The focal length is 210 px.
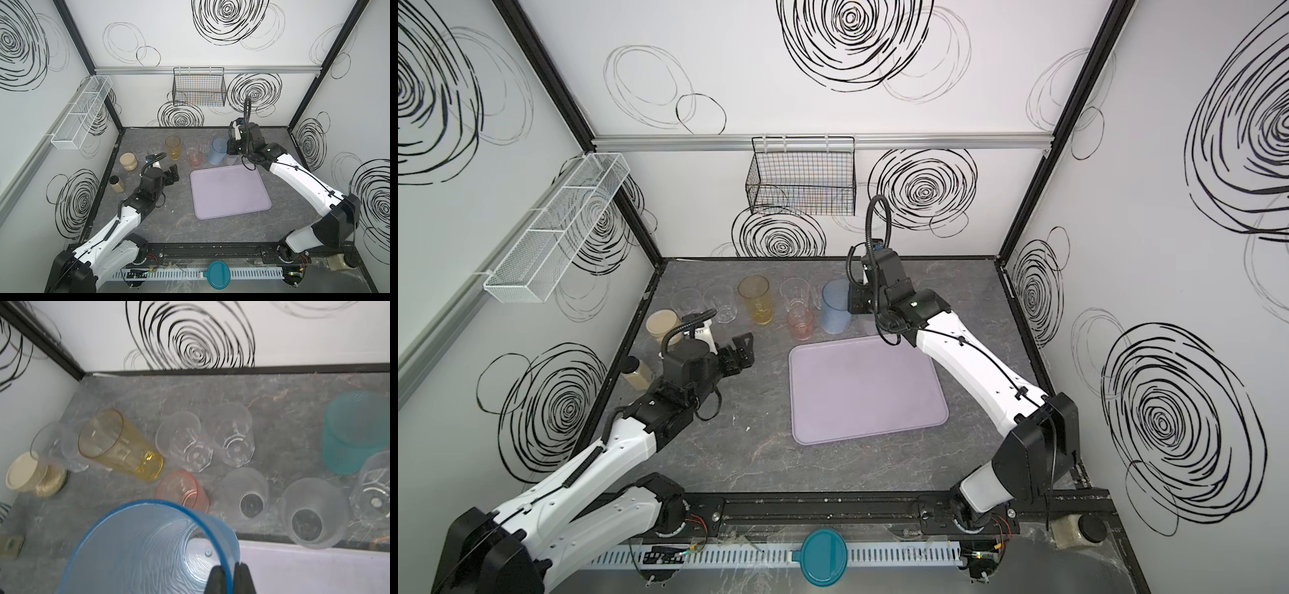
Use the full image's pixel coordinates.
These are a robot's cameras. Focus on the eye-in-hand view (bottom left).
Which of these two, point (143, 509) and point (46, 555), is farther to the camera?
point (46, 555)

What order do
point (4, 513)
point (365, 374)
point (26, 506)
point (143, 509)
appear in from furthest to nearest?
point (4, 513) → point (26, 506) → point (365, 374) → point (143, 509)

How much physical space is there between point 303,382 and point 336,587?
343 mm

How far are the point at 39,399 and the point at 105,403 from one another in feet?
0.70

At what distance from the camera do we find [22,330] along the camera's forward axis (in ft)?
2.10

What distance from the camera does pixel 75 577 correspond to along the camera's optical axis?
11.4cm

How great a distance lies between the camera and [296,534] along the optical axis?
304mm

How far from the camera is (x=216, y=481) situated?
401 mm

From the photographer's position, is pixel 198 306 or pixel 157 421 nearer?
pixel 198 306

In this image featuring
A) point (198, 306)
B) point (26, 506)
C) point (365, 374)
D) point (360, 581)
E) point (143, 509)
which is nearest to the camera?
point (143, 509)

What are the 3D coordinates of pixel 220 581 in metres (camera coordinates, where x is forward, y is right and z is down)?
(0.079, 0.010, 0.047)

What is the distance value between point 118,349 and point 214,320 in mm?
309

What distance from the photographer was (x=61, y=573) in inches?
17.79

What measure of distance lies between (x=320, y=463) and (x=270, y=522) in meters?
0.13

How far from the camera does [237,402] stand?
457mm

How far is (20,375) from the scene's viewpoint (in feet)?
2.16

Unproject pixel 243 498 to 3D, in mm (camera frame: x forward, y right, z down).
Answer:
(366, 87, 85)

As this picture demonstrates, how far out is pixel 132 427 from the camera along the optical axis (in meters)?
0.38

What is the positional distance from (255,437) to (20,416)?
2.099 feet

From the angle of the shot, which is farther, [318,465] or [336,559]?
[318,465]

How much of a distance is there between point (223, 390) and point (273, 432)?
15.7 centimetres

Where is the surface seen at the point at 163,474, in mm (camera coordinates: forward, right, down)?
(458, -60, 53)

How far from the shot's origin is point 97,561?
0.12 metres
